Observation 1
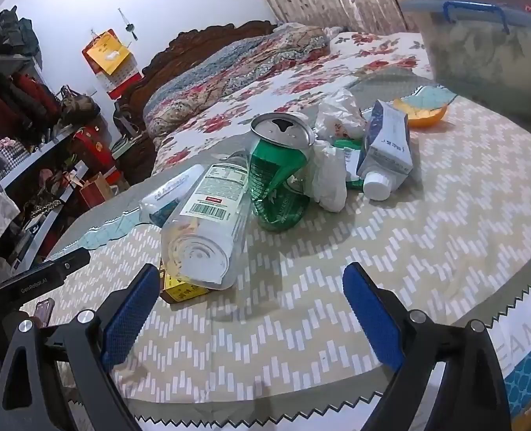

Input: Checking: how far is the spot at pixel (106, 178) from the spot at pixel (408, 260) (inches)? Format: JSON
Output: {"estimate_in": 81.4}
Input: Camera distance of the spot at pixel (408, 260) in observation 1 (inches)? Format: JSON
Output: {"estimate_in": 6.6}
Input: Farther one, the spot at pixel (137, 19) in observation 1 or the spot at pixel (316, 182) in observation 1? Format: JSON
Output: {"estimate": "spot at pixel (137, 19) in observation 1"}
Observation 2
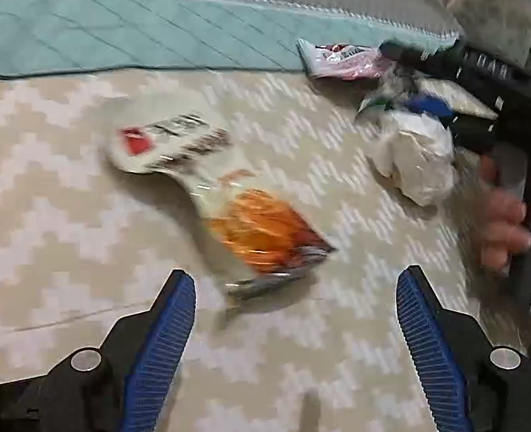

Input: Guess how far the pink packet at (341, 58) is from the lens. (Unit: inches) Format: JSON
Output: {"estimate_in": 12.5}
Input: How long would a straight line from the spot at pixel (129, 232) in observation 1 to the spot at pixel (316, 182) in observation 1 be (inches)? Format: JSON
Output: {"estimate_in": 12.9}
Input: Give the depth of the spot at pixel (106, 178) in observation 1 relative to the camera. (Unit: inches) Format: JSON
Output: {"estimate_in": 65.0}
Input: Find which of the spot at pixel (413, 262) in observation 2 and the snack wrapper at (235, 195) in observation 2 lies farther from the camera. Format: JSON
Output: {"estimate": "spot at pixel (413, 262) in observation 2"}
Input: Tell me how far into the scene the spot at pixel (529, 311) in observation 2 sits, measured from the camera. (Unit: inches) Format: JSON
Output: {"estimate_in": 8.6}
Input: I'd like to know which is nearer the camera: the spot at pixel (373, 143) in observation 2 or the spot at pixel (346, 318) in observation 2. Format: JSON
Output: {"estimate": "spot at pixel (346, 318) in observation 2"}
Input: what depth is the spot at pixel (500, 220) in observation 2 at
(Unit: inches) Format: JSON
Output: {"estimate_in": 9.6}
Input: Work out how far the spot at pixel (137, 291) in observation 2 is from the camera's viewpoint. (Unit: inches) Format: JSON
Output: {"estimate_in": 6.8}
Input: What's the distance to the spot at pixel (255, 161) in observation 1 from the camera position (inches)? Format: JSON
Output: {"estimate_in": 7.6}
